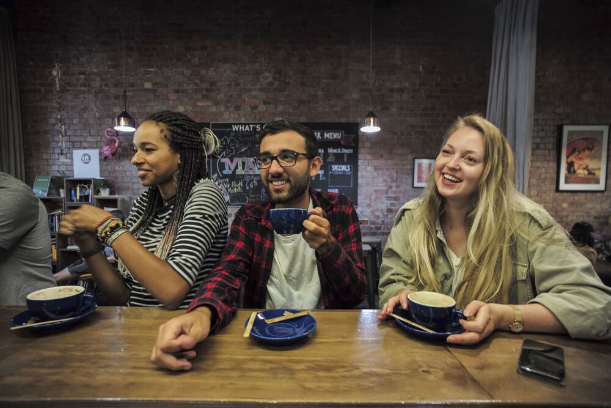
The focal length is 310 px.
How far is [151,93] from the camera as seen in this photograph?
4578mm

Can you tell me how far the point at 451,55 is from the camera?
459 cm

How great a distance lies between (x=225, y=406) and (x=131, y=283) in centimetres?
103

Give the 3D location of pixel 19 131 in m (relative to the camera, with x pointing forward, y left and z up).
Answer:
(4.51, 4.14, 1.05)

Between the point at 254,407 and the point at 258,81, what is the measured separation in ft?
15.1

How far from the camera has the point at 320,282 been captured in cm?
145

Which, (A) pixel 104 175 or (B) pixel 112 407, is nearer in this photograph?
(B) pixel 112 407

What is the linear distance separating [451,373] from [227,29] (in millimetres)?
5027

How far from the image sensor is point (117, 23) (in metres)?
4.50

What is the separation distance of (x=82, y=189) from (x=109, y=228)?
4.14 m

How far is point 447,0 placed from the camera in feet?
14.8

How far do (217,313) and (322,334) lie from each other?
12.3 inches

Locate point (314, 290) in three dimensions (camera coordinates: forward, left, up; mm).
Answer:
(1444, -44, -400)

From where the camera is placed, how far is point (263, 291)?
57.1 inches

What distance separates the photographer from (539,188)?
15.1ft

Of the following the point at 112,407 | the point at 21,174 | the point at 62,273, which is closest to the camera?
the point at 112,407

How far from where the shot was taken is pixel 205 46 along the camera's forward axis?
4.54 metres

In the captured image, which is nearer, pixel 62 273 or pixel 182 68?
pixel 62 273

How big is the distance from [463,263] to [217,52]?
4.54m

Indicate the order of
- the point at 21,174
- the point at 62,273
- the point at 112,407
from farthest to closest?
the point at 21,174
the point at 62,273
the point at 112,407

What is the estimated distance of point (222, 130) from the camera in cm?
461

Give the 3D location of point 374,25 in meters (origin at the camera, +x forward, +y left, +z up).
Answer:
(4.55, -1.01, 2.60)

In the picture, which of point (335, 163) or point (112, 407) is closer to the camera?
point (112, 407)
